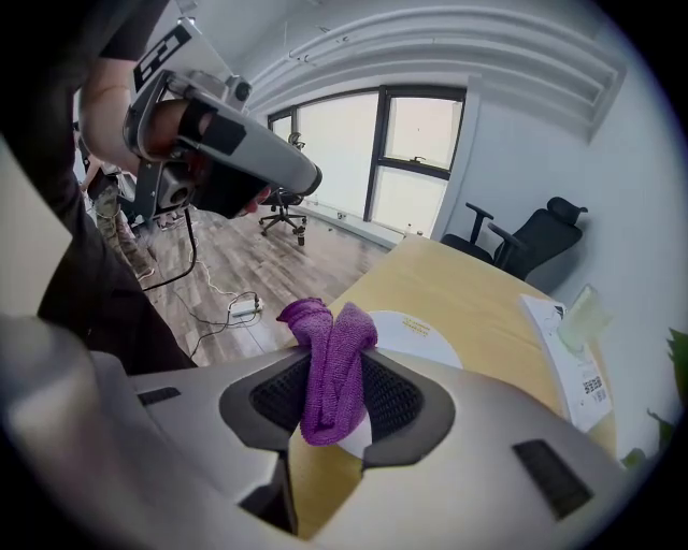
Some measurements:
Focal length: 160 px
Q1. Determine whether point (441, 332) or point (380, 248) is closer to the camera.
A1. Point (441, 332).

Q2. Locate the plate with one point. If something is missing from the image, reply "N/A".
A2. (414, 335)

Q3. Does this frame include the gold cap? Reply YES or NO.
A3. NO.

